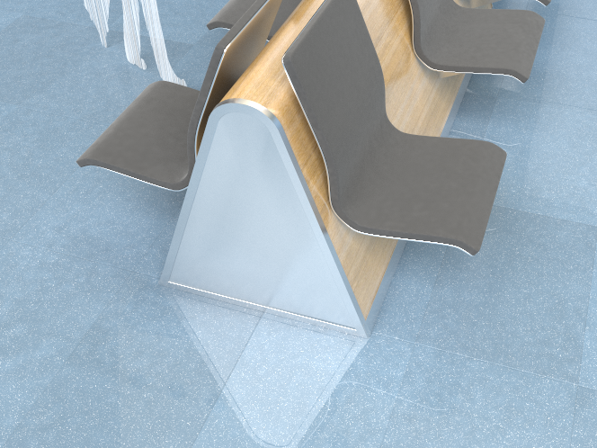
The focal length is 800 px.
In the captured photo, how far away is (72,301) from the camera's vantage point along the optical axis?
264 cm

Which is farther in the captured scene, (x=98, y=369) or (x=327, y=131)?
(x=98, y=369)

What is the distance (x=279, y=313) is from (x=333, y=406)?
38 cm

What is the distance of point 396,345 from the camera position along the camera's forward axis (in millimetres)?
2457

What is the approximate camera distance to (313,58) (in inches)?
83.7

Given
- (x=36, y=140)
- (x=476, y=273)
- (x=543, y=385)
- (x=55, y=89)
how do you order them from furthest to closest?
(x=55, y=89) > (x=36, y=140) > (x=476, y=273) > (x=543, y=385)

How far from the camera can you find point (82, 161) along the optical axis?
2556 mm

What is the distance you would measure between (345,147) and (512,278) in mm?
814

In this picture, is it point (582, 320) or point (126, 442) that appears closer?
point (126, 442)

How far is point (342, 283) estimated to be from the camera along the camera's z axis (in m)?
2.36

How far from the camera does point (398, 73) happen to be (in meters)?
2.84

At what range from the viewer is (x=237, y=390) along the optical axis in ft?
7.71

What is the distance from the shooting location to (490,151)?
8.24 feet

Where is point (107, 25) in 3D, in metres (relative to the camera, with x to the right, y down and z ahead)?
(-0.90, -0.93, 3.76)

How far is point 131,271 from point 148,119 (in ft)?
1.70

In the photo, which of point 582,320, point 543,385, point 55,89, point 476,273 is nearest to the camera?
point 543,385

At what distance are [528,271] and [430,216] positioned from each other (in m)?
0.58

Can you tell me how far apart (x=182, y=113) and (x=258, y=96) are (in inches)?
28.2

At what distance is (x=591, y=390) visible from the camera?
231cm

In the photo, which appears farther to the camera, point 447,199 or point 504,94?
point 504,94

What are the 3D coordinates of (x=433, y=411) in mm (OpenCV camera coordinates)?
(387, 536, 2275)

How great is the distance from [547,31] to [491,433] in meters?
2.41

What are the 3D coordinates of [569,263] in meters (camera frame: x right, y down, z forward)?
(0.93, 0.13, 2.70)
